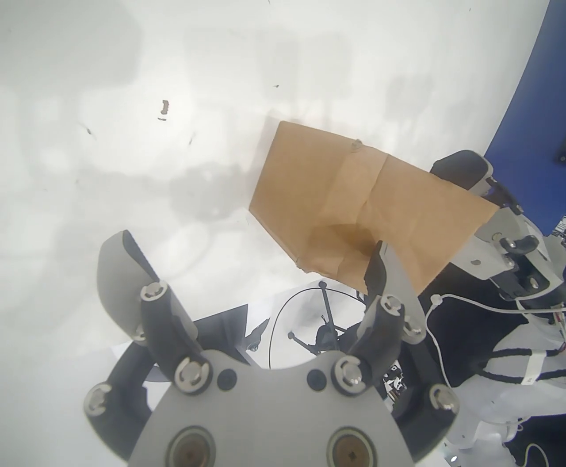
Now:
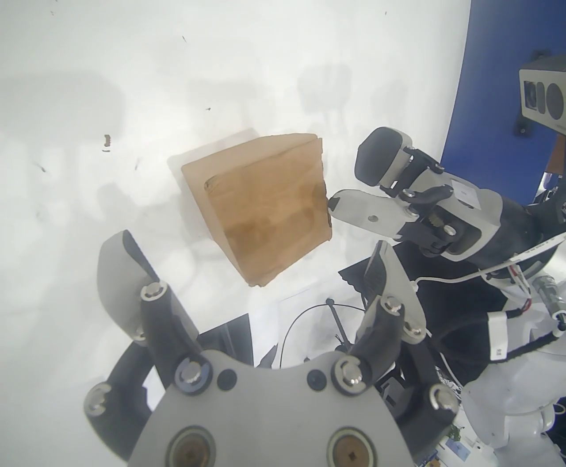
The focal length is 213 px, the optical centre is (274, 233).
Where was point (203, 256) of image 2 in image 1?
[237, 241]
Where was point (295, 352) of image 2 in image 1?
[283, 327]
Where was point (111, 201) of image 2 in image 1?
[157, 175]
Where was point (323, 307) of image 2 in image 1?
[314, 290]
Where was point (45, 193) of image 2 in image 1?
[88, 157]
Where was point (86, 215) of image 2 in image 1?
[129, 187]
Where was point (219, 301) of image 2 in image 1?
[242, 285]
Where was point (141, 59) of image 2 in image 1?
[216, 16]
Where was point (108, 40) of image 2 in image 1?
out of view
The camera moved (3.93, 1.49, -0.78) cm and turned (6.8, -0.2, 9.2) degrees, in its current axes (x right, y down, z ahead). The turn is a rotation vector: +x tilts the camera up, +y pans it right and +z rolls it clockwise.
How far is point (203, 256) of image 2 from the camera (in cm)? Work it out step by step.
Same point in image 1: (237, 241)
Lens distortion: small
Without the rotation = (237, 241) rotated by (-6.8, 0.2, -9.2) degrees = (241, 272)
Shift in x = 241 − 203 = 38 px
Pixels from centre = 241 − 274 = -33 px
Depth = (focal length × move right − pixels from centre × move ahead) ÷ shift = (213 × 3.93 − (-33) × (-0.78)) ÷ 38 = (837.09 − 25.74) ÷ 38 = 811.35 ÷ 38 = 21.4 cm
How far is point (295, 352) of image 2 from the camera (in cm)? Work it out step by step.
Same point in image 1: (283, 327)
Lens distortion: small
Without the rotation = (283, 327) rotated by (-6.8, 0.2, -9.2) degrees = (302, 356)
Shift in x = 302 − 295 = 7 px, too small to triangulate
Depth ≈ 165.6 cm
